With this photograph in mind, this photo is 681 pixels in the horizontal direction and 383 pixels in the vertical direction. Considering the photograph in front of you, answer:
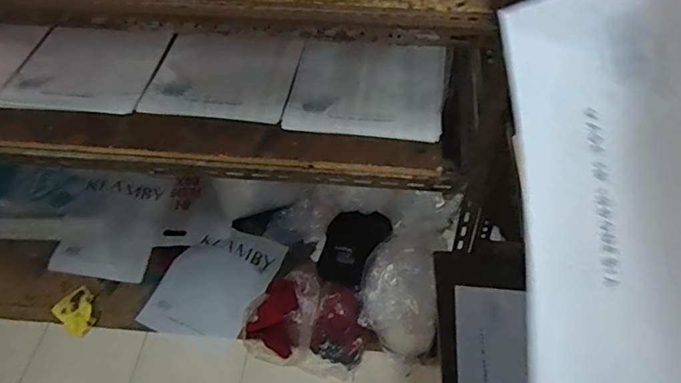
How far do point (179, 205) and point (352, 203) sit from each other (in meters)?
0.661

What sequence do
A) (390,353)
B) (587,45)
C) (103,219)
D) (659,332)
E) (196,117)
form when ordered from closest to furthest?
1. (659,332)
2. (587,45)
3. (196,117)
4. (390,353)
5. (103,219)

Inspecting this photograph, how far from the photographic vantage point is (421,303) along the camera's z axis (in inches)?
53.24

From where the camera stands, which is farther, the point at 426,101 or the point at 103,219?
the point at 103,219

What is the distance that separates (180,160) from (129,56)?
14.88 inches

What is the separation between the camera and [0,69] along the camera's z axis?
1.295 meters

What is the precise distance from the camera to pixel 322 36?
2.611 feet

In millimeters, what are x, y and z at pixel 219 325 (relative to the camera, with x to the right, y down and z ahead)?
(-364, 404, 1604)

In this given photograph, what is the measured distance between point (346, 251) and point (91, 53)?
85.5cm

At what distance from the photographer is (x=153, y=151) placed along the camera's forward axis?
3.513 ft

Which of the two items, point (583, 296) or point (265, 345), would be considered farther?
point (265, 345)

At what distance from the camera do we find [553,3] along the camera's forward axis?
387mm

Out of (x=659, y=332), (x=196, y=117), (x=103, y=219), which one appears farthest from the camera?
(x=103, y=219)

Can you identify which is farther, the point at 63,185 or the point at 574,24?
the point at 63,185

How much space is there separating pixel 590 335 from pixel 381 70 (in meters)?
0.932

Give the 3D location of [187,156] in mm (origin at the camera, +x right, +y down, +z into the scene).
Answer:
(-304, -70, 1065)

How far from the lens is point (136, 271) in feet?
6.326

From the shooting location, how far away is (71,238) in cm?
182.6

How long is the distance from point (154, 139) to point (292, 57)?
36.7 cm

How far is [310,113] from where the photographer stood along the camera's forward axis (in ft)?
3.642

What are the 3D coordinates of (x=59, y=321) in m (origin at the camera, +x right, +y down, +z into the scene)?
(-0.872, 0.405, 1.659)

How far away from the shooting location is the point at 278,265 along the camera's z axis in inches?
66.79

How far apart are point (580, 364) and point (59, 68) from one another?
1.332m
